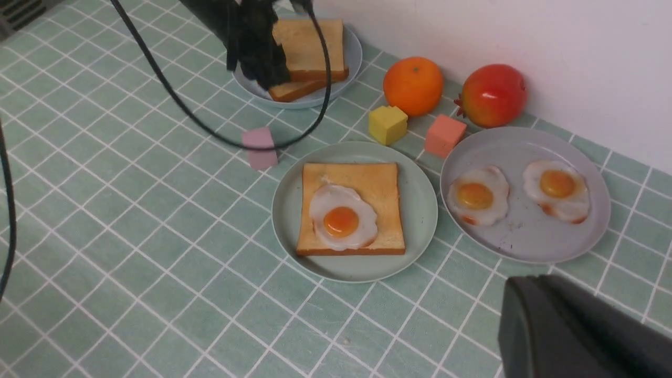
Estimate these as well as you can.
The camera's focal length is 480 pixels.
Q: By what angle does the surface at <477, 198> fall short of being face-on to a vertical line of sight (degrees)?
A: 2 deg
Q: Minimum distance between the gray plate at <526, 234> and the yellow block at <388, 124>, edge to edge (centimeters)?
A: 6.5 cm
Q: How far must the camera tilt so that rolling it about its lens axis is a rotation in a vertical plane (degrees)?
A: 55 deg
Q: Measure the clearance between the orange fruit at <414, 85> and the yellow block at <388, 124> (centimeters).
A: 1.1 cm
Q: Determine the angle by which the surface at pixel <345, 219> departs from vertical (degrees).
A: 84 deg
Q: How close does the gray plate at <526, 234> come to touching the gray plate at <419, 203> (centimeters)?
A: 1.3 cm
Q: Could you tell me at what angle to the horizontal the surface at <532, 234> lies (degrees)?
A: 0 deg
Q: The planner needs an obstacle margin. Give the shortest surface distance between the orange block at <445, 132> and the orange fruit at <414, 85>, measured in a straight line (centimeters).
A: 2.3 cm
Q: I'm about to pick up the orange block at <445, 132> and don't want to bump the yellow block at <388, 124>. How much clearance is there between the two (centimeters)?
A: 2.8 cm
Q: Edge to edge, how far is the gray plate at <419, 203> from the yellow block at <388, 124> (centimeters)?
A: 1.3 cm
